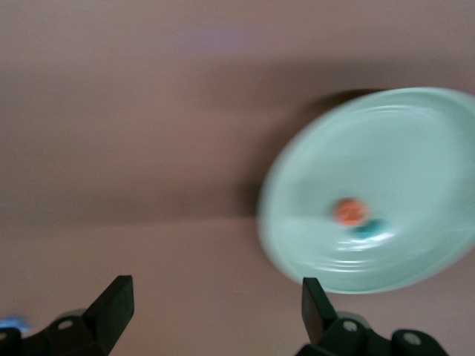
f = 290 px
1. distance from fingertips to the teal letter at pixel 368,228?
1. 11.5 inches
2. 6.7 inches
2
